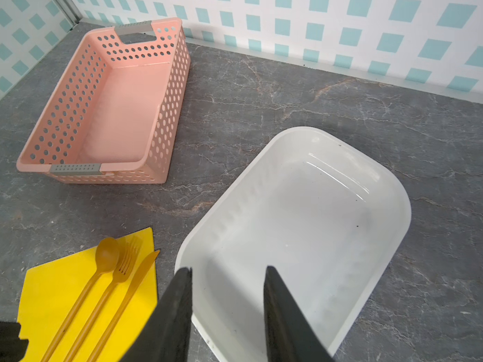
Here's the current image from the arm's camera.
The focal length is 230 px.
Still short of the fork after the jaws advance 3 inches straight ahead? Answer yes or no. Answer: Yes
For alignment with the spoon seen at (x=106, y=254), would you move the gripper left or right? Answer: Left
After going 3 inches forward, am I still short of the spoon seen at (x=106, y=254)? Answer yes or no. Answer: Yes
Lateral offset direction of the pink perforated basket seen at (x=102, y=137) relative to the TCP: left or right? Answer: Left
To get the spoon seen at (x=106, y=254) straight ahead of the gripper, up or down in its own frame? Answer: Down
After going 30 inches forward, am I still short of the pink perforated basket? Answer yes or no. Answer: No
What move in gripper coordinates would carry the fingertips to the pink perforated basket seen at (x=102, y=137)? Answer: Left: 9.1 inches; down: 3.5 inches; forward: 13.6 inches
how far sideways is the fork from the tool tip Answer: Left: 5.3 inches
